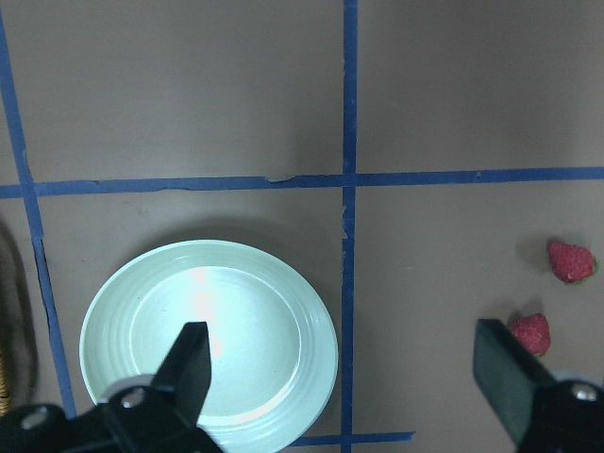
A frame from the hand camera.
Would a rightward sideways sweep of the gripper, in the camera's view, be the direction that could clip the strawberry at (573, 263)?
yes
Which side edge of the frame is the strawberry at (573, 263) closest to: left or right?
right
